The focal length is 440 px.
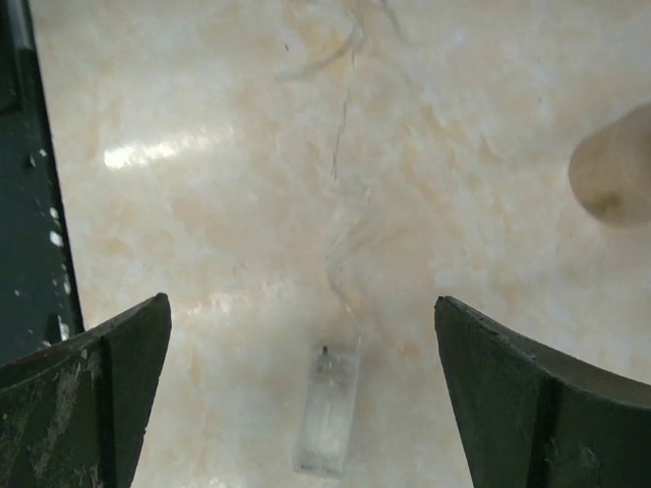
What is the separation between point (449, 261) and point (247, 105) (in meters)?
0.184

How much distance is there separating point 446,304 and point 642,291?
26.0cm

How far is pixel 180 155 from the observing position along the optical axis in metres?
0.311

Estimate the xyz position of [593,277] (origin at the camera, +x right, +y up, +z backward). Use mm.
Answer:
(192, -24, -319)

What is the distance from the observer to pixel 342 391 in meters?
0.292

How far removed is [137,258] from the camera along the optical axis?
29.6 cm

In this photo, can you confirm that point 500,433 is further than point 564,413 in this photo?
Yes

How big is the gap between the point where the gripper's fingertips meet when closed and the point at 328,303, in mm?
154

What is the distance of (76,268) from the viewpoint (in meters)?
0.292

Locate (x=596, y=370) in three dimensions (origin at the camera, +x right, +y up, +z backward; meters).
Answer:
(0.055, -0.026, -0.090)

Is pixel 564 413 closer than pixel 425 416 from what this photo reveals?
Yes

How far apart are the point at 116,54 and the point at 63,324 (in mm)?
198

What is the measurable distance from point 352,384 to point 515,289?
0.436ft

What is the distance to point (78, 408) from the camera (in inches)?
3.43

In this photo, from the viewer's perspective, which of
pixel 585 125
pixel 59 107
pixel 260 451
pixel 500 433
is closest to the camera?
pixel 500 433

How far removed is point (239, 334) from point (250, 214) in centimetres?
8.3

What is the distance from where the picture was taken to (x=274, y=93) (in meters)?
0.324

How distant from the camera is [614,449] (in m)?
0.064

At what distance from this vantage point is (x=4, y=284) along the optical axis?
28.3 cm

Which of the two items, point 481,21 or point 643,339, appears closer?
point 643,339

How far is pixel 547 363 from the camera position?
9.1 cm

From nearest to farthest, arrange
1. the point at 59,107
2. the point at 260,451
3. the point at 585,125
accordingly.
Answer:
the point at 260,451, the point at 59,107, the point at 585,125

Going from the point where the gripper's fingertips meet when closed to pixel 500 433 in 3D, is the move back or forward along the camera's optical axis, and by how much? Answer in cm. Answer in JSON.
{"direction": "back", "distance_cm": 4.9}

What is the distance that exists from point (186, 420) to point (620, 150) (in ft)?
1.084

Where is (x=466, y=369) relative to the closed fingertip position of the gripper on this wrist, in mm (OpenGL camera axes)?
(47, -13, 27)

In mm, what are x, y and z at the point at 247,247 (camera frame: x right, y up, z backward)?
(-54, -3, -303)

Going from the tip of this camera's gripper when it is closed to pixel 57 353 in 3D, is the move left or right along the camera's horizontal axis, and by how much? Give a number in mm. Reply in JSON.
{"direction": "left", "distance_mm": 50}
